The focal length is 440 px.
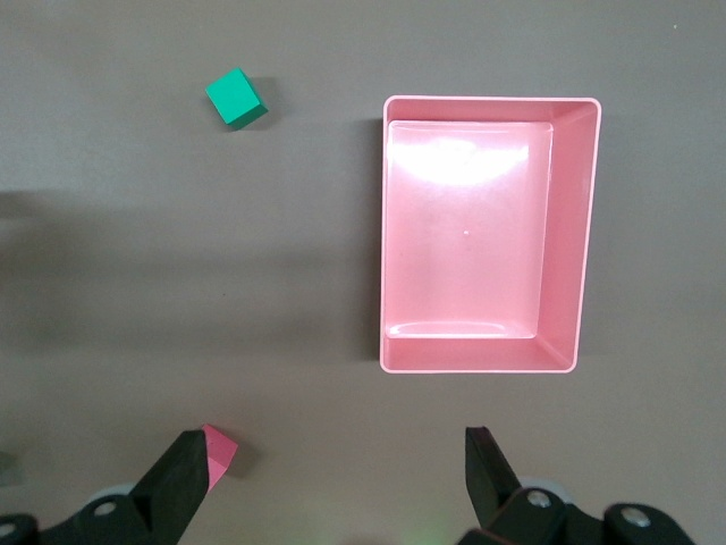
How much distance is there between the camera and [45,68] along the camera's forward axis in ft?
1.829

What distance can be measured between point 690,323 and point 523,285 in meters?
0.254

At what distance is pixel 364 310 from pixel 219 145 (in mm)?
296

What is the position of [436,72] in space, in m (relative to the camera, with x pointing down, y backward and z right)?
(-0.260, -0.562, 0.091)

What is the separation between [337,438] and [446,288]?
0.921ft

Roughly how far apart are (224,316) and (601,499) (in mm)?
651

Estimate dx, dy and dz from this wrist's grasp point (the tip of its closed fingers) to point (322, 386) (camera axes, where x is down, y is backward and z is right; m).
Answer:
(0.106, -0.484, -0.052)

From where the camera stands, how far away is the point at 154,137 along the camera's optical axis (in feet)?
1.889

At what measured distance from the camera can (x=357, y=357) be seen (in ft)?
2.095

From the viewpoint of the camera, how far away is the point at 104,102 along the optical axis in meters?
0.566

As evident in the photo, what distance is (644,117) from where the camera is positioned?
57.4 centimetres

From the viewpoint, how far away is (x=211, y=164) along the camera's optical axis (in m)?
0.583

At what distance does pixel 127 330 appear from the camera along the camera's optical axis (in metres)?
0.629

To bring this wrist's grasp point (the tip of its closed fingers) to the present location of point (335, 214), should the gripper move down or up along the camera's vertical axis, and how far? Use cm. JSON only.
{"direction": "up", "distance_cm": 14.2}

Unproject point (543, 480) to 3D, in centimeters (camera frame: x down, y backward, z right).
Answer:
(32.3, -68.1, 27.9)

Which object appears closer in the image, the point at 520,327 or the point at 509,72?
the point at 509,72

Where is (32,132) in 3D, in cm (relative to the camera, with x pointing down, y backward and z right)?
(-18.7, -57.3, -43.9)

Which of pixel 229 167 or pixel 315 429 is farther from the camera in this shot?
pixel 315 429

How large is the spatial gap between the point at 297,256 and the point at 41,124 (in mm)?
376

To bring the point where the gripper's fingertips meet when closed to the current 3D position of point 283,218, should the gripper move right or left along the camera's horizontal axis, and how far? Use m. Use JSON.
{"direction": "left", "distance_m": 0.102}

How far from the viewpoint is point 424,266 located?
24.19 inches

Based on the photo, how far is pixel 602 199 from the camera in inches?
23.43

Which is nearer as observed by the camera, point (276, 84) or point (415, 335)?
point (276, 84)

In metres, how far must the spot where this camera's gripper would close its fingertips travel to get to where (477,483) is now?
0.054

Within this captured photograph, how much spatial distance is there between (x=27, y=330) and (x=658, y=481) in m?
0.980
